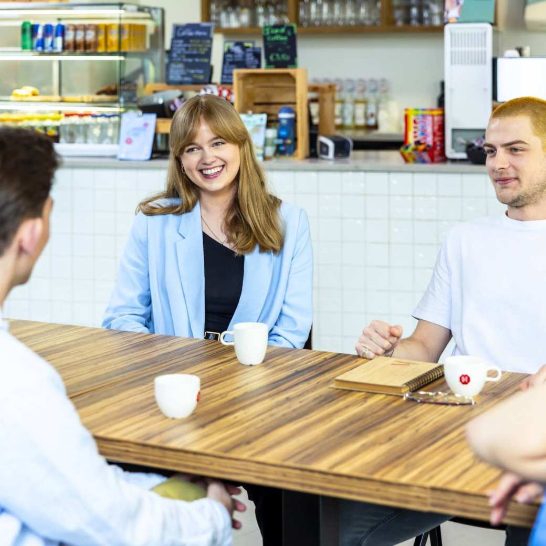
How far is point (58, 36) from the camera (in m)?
4.773
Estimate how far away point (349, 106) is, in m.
6.785
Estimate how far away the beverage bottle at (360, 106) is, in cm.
679.3
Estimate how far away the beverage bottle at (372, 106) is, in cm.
678.1
